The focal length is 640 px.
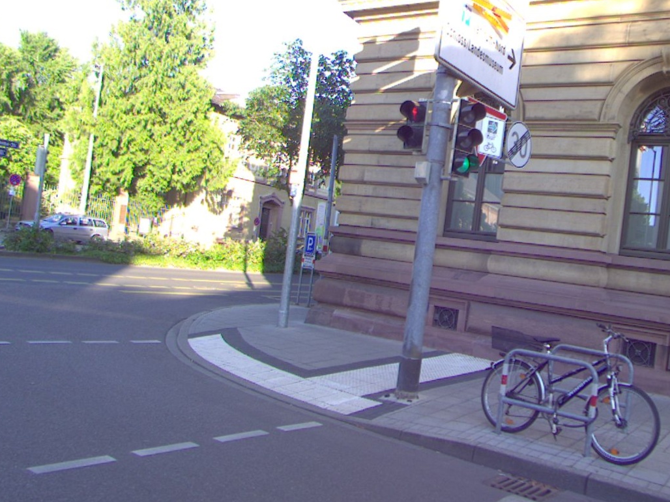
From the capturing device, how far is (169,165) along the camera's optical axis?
4202 centimetres

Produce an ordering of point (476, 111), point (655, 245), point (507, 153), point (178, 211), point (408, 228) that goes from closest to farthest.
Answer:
point (476, 111)
point (507, 153)
point (655, 245)
point (408, 228)
point (178, 211)

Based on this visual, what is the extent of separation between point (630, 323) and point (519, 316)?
1655 mm

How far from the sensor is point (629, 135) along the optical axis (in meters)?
8.97

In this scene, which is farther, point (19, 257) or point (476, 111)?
point (19, 257)

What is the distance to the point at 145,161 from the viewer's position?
43393 millimetres

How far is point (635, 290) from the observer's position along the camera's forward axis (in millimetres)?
8717

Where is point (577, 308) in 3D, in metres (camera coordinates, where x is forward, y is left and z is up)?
(8.76, -3.45, -0.80)

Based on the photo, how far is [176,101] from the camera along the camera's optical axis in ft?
141

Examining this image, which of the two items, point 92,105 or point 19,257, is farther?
point 92,105

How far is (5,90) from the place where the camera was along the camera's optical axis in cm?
6325

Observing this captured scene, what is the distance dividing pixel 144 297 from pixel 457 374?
8610mm

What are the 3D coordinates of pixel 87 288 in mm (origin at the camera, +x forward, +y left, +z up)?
(15110, 5288, -800)

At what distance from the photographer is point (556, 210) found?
365 inches

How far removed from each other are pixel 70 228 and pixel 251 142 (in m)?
12.3

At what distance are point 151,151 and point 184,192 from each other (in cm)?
322

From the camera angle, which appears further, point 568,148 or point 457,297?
point 457,297

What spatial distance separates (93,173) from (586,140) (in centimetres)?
3846

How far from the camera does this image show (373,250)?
11.3m

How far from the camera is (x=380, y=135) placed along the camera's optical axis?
37.9 ft

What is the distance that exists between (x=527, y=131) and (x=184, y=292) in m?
11.1

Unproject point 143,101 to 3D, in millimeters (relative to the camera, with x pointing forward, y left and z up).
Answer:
(41133, 11214, 8638)

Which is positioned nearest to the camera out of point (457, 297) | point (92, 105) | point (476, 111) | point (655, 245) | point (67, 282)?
point (476, 111)
